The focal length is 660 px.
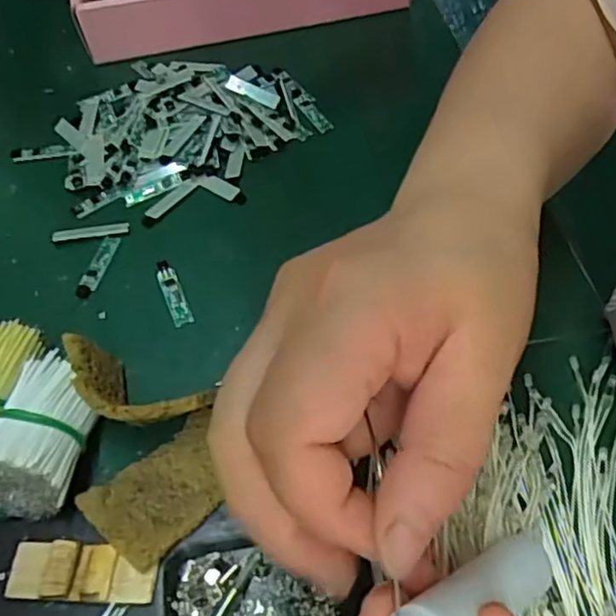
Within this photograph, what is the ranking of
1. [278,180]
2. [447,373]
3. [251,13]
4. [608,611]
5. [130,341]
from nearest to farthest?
[447,373] → [608,611] → [130,341] → [278,180] → [251,13]

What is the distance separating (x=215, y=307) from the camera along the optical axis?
0.311 meters

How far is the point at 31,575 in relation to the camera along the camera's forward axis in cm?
24.0

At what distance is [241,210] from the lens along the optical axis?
1.123 feet

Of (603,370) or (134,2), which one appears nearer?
(603,370)

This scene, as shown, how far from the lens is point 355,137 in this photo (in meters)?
0.370

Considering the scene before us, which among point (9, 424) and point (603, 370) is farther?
point (603, 370)

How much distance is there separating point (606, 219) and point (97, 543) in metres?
0.289

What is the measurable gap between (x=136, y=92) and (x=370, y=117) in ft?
0.454

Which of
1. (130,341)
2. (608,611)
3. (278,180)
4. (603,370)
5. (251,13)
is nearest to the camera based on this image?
(608,611)

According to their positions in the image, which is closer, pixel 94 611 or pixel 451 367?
pixel 451 367

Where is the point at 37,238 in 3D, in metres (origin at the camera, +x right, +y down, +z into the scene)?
(-0.135, -0.036, 0.341)

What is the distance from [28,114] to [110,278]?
14.2 cm

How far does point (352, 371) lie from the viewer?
0.499 feet

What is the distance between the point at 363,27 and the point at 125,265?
0.765ft

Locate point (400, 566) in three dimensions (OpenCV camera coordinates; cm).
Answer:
(2.1, 5.8, 15.4)

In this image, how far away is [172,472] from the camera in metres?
0.260

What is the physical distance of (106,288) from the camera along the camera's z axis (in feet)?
1.055

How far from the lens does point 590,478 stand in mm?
256

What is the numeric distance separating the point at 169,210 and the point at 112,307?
6.1 cm

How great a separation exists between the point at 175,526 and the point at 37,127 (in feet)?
0.835

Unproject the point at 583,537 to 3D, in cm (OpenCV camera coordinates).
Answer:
(10.2, 8.4, 24.5)

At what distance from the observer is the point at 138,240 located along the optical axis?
1.106ft
